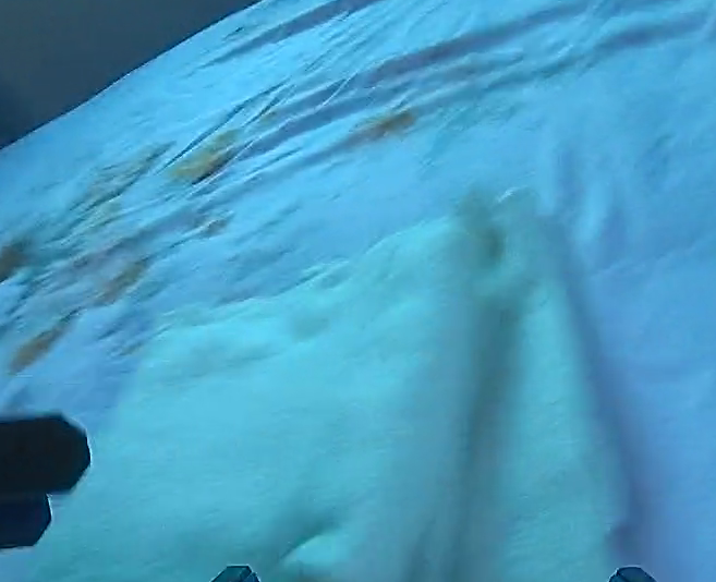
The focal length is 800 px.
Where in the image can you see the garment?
(326,421)

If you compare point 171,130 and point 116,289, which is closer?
point 116,289

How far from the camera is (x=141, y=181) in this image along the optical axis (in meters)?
0.703

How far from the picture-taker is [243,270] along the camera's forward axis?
0.457 meters

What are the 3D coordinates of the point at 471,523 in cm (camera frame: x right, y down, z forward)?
(3.3, 6.9, 23.4)

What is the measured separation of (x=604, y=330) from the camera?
27.9cm

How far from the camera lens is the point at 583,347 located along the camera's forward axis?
27.6 centimetres

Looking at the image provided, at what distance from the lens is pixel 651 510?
8.41 inches

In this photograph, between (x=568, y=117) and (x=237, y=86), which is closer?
(x=568, y=117)

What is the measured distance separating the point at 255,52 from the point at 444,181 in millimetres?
532

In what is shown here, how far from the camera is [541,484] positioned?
233 millimetres

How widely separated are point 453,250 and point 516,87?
0.160 meters

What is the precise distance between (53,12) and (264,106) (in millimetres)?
1518

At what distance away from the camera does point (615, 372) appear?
26.2cm

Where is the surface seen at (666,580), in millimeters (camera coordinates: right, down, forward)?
(81, 76, 195)

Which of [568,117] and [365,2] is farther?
[365,2]

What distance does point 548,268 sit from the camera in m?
0.315

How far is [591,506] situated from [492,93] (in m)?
0.312
